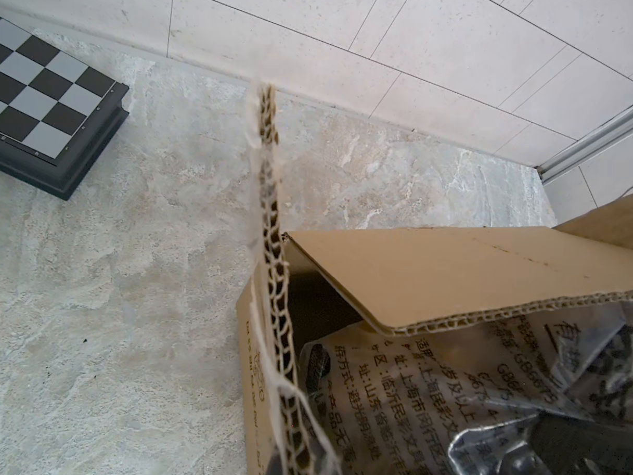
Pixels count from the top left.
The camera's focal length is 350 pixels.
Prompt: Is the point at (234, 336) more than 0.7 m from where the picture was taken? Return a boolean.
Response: False

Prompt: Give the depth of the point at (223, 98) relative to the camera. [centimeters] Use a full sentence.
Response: Relative to the camera, the point at (223, 98) sits at a depth of 47.0 cm.

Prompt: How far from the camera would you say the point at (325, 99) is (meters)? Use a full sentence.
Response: The camera is separated from the point at (325, 99) by 0.583 m.

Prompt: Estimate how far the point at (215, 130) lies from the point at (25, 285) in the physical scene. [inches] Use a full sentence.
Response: From the point at (25, 285) to the point at (215, 130) it is 10.1 in.

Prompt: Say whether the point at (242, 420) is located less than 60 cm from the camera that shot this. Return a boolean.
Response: True

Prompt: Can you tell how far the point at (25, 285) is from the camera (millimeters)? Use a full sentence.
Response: From the lens, the point at (25, 285) is about 282 mm away.

